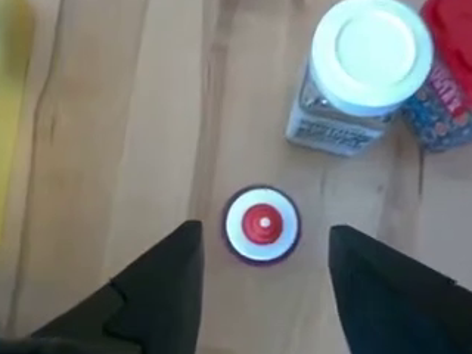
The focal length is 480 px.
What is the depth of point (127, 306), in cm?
6.7
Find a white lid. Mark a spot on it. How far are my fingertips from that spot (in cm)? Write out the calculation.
Where the fingertips would meet: at (268, 243), depth ≈ 11.0 cm
White lid: at (372, 43), depth ≈ 17.7 cm
Ahead = object depth - fingertip depth = 17.7 - 11.0 = 6.7 cm
Right of the fingertips ≈ 4.5 cm
Down from the fingertips ≈ -6.2 cm
Distance = √(ahead² + right² + down²) = √(6.7² + 4.5² + (-6.2)²) = 10.2 cm
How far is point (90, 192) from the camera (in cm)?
28.2
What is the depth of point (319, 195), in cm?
27.7
